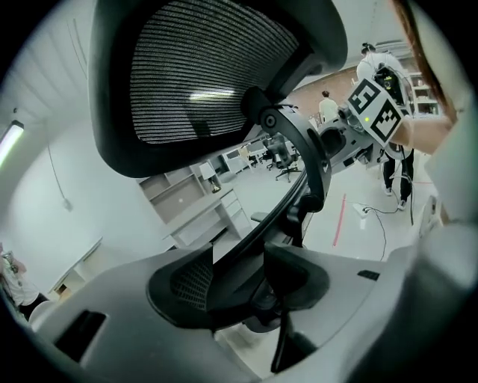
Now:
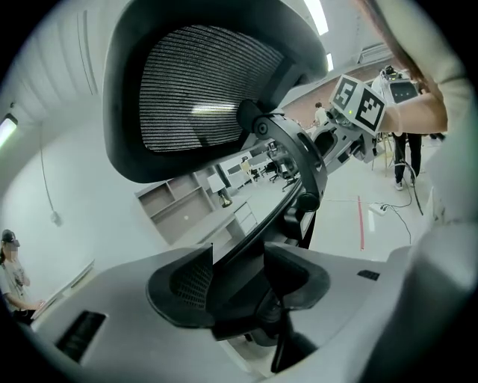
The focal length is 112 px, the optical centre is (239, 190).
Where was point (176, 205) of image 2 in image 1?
[172, 189]
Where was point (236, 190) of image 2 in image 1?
[234, 175]
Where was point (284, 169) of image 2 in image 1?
[278, 159]
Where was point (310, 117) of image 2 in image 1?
[314, 106]
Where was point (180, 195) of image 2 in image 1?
[175, 181]
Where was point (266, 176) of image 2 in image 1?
[264, 163]
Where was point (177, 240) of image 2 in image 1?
[172, 219]
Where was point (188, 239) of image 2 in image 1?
[182, 218]
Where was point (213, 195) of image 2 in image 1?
[204, 182]
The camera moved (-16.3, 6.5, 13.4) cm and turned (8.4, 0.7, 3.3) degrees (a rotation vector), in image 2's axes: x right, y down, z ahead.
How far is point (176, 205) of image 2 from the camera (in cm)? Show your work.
In image 1: (172, 189)
Lens distortion: too large to triangulate
Estimated depth: about 109.5 cm
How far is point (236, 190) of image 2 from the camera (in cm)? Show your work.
In image 1: (234, 175)
Lens distortion: small
With the camera's turn undone = (234, 175) rotated by (-8.4, -0.7, -3.3) degrees = (232, 192)
Shift in x = 232 - 236 = -4 px, too small to triangulate
Estimated depth: about 465.3 cm
